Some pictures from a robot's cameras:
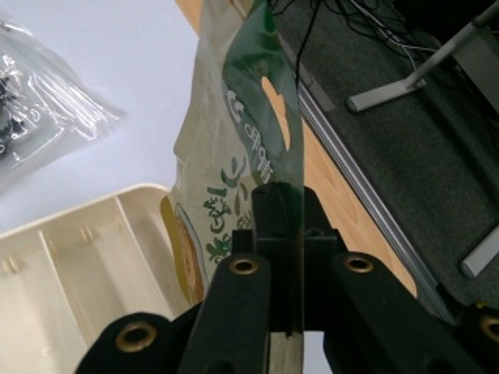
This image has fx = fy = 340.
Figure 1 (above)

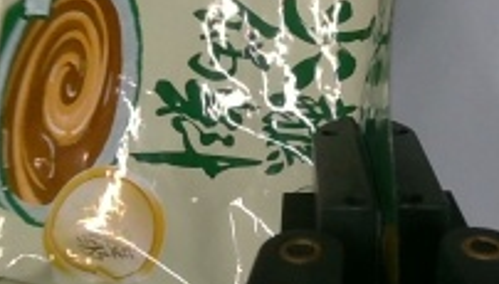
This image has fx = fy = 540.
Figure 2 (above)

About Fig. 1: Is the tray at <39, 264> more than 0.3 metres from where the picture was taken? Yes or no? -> no
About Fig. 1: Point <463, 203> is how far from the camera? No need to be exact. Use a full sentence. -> The camera's distance to point <463, 203> comes out to 1.47 metres.
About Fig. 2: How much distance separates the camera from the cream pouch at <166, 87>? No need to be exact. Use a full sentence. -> From where the picture was taken, the cream pouch at <166, 87> is about 0.13 metres away.
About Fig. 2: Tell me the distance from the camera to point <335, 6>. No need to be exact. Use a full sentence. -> The depth of point <335, 6> is 0.13 metres.
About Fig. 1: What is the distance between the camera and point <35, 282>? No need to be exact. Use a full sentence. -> Point <35, 282> lies at roughly 0.24 metres from the camera.
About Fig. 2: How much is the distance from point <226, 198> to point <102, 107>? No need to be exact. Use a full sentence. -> The actual distance between point <226, 198> and point <102, 107> is close to 0.04 metres.
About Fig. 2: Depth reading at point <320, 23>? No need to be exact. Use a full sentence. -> The distance from the camera to point <320, 23> is 0.13 metres.
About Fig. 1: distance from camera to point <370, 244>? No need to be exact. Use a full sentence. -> The range from the camera to point <370, 244> is 0.38 metres.
